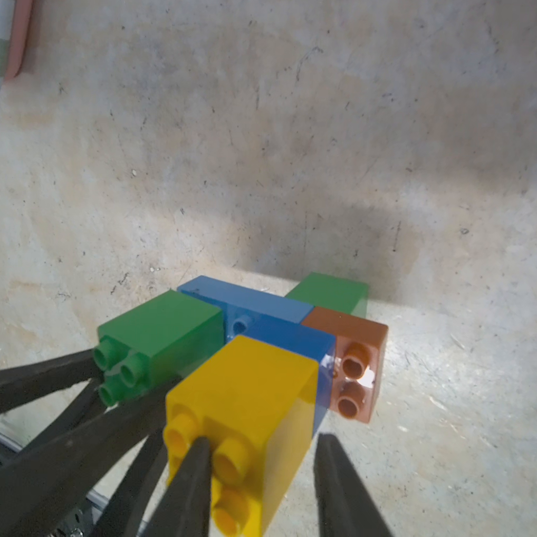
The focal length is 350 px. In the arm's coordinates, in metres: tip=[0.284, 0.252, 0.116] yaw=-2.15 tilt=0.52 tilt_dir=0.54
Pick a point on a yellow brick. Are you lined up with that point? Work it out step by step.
Yellow brick: pixel (241, 401)
Going straight down, the gripper lands at: (271, 443)
Error right in the picture: about -0.007 m
Error up in the picture: about 0.012 m
Picture right, in the arm's axes = (cos(yaw), sin(yaw)) = (cos(-2.15), sin(-2.15)) = (-0.547, -0.837)
Picture up, in the arm's axes = (-sin(yaw), cos(yaw)) = (0.837, -0.547)
Move = error right * picture right + error up * picture up = -0.007 * (-0.547, -0.837) + 0.012 * (0.837, -0.547) = (0.014, -0.001) m
New position = tip + move = (0.284, 0.252) + (0.014, -0.001) = (0.298, 0.251) m
Distance to move = sqrt(0.014^2 + (-0.001)^2) = 0.014 m
Lined up (within 0.02 m)? 0.014 < 0.02, so yes
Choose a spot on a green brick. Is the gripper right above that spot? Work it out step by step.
Green brick: pixel (161, 340)
Going straight down, the gripper lands at: (271, 443)
Error right in the picture: about -0.047 m
Error up in the picture: about 0.012 m
Picture right, in the arm's axes = (cos(yaw), sin(yaw)) = (cos(-2.15), sin(-2.15)) = (-0.547, -0.837)
Picture up, in the arm's axes = (-sin(yaw), cos(yaw)) = (0.837, -0.547)
Move = error right * picture right + error up * picture up = -0.047 * (-0.547, -0.837) + 0.012 * (0.837, -0.547) = (0.036, 0.033) m
New position = tip + move = (0.284, 0.252) + (0.036, 0.033) = (0.320, 0.285) m
Distance to move = sqrt(0.036^2 + 0.033^2) = 0.049 m
Lined up (within 0.02 m)? 0.049 >= 0.02, so no
